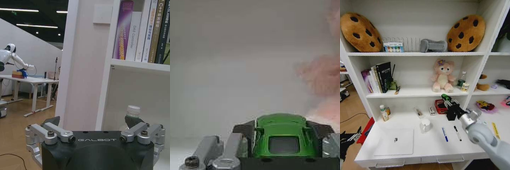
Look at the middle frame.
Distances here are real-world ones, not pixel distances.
Query: Measure point (175,127) to point (325,86), straight line. Roughly is fine.
Result: 37 centimeters.
Query: What's the camera depth reading for point (175,127)? Roughly is fine.
Result: 65 centimeters.
Query: Camera-to-point (243,84) range? Roughly is fine.
Result: 58 centimeters.
Query: Please compare point (325,86) and point (186,14) and say which is nearer to the camera.
Result: Point (325,86).
Query: depth from camera for point (200,91)
Roughly is fine.
Result: 62 centimeters.
Query: What's the 3D distance point (243,84) to point (238,20)? Roughly is fine.
Result: 13 centimeters.
Query: Can you tell how far point (179,109) is from the camera? Roughly is fine.
Result: 65 centimeters.
Query: Please tell me the depth of point (238,20) as seen from the camera. Roughly is fine.
Result: 58 centimeters.
